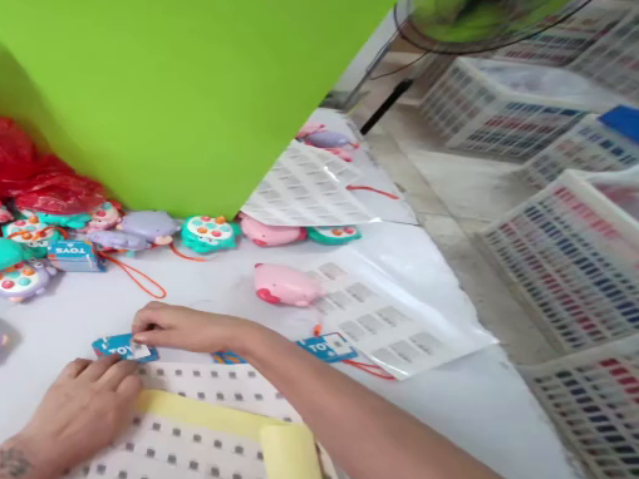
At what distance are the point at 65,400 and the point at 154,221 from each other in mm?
360

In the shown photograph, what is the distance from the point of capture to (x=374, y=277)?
68.8 cm

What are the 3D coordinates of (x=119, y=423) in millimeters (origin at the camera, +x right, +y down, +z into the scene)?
(-151, 222, 319)

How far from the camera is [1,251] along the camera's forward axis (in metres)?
0.366

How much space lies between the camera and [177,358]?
43.8cm

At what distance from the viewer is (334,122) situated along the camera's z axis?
1.153m

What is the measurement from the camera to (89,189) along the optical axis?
0.503 m

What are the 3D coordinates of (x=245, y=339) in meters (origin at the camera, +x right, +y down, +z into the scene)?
(-0.055, 0.120, 0.382)

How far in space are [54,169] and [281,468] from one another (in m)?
0.514

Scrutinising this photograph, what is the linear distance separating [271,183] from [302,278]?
0.254 metres

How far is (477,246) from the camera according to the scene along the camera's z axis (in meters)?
2.427

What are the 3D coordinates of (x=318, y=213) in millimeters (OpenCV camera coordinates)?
(1, -55, 720)

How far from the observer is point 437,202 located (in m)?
2.605

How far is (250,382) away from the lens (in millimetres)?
463

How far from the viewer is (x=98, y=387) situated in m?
0.318

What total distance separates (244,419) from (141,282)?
231mm
